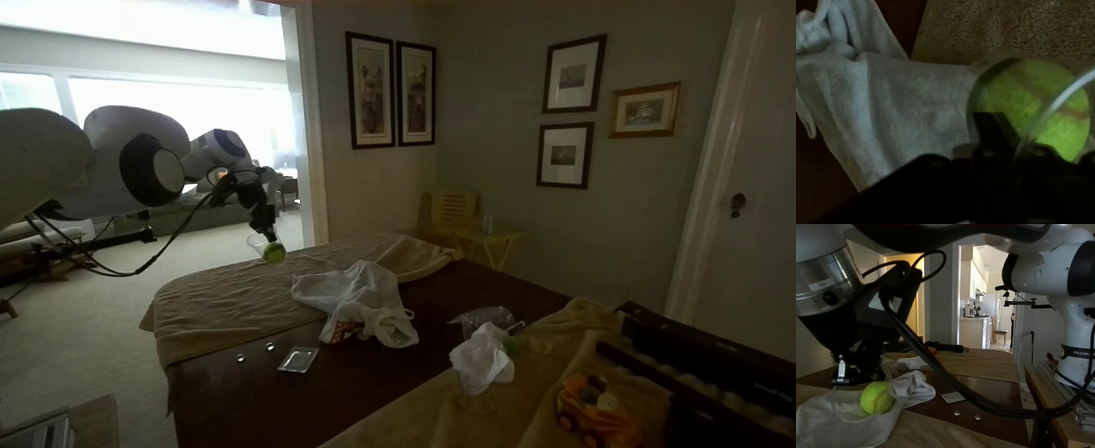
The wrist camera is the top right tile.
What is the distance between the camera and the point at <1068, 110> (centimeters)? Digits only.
17.5
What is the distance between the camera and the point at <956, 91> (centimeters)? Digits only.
38.5
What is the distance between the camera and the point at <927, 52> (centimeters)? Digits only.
40.8
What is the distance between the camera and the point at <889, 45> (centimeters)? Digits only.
43.2
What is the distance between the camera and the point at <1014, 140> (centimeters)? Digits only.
14.2
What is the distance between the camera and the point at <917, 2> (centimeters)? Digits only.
39.7
